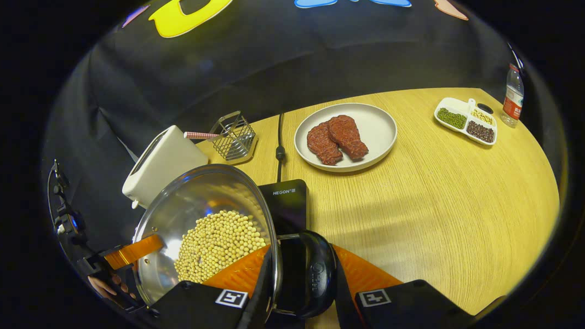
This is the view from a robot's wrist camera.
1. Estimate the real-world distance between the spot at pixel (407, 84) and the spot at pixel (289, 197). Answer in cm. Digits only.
52.4
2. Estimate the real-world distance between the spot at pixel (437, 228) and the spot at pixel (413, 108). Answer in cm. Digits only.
33.2
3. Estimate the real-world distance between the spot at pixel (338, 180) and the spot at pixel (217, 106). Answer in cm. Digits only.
48.0
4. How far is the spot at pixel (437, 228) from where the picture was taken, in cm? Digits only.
16.7
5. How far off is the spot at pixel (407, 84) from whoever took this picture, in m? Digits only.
0.411
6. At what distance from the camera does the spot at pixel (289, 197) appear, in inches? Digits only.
9.4
